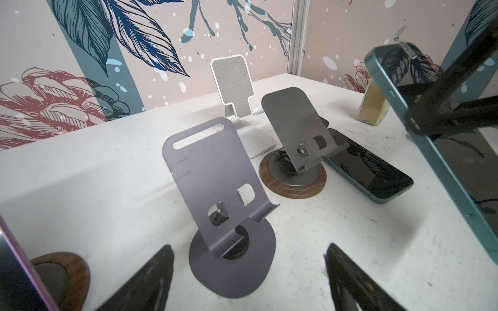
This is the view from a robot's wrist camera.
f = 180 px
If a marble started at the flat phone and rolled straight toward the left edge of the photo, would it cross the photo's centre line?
yes

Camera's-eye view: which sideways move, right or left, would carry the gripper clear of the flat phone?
left

